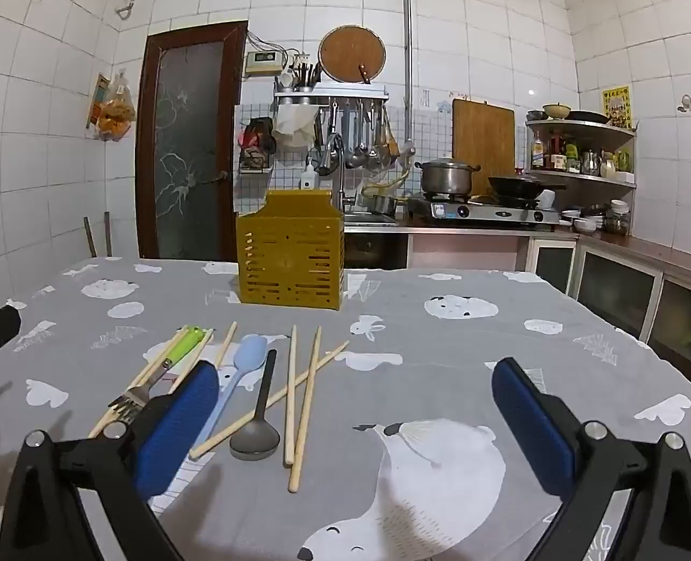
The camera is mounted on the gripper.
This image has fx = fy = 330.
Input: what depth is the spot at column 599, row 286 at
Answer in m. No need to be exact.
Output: 1.22 m
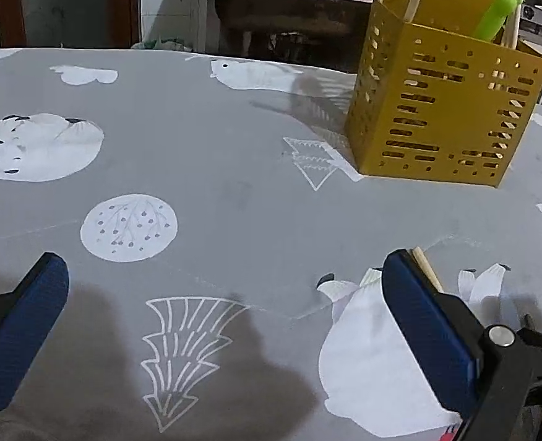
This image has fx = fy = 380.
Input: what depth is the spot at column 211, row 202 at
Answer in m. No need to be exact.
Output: 0.26 m
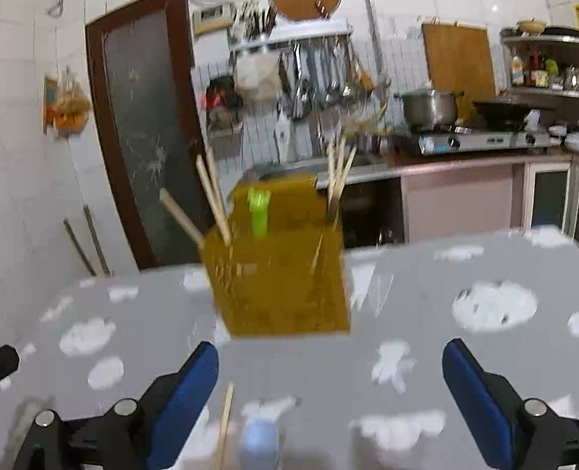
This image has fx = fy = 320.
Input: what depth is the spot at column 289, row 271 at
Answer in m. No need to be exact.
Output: 0.33 m
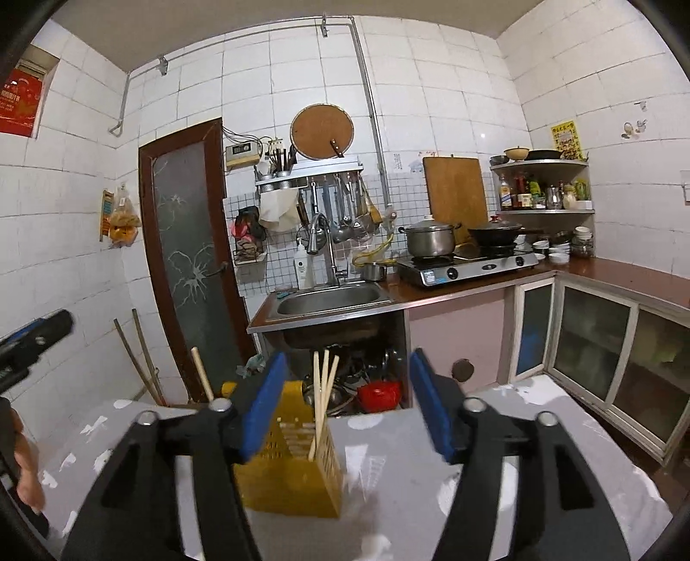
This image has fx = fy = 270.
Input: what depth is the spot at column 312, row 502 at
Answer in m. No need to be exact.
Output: 0.22 m
